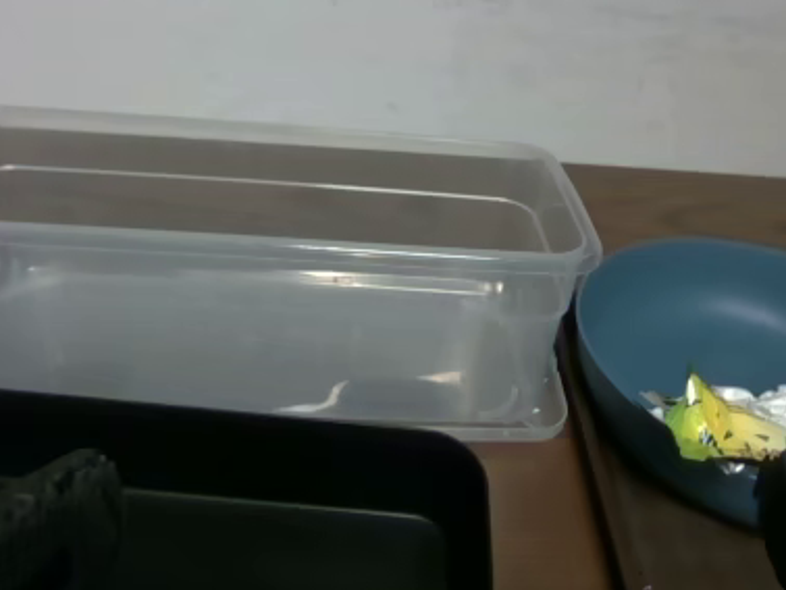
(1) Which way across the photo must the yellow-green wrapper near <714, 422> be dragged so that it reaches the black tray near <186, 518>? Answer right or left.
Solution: left
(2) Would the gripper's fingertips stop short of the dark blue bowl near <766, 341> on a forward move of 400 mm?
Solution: Nope
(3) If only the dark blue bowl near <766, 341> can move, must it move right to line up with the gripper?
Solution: Nope
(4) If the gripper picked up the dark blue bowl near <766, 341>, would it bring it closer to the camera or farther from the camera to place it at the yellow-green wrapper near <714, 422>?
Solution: closer
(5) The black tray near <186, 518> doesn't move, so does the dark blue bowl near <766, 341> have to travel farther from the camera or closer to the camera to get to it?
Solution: closer
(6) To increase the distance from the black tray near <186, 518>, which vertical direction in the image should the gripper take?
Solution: up
